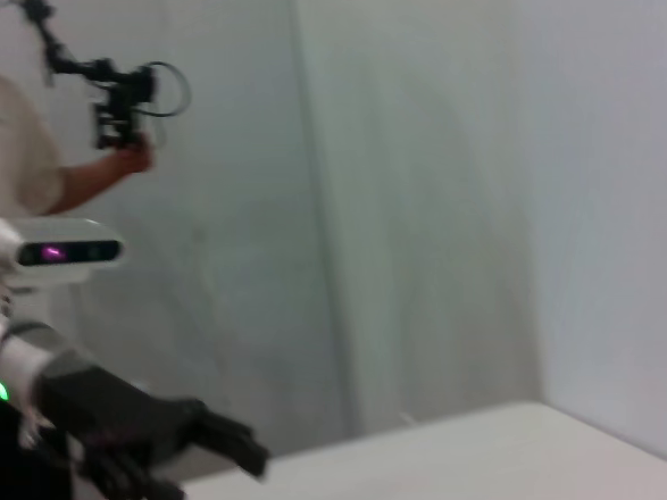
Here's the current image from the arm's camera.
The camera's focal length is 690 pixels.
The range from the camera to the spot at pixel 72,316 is 1.72 meters.
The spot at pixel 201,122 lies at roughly 1.75 meters from the camera.
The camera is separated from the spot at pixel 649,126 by 0.60 meters.
